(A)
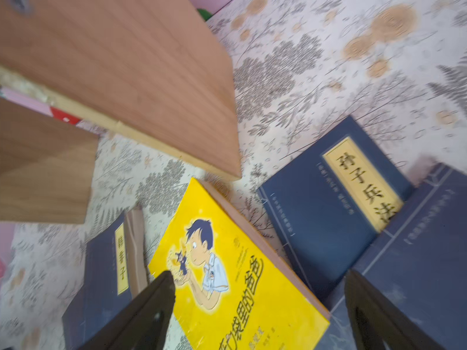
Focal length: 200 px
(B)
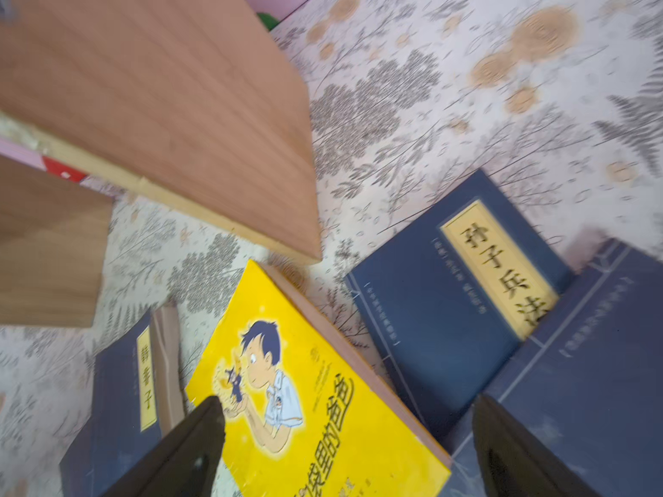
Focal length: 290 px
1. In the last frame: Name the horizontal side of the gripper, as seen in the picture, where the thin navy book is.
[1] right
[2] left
1
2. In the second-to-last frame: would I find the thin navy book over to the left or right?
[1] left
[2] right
2
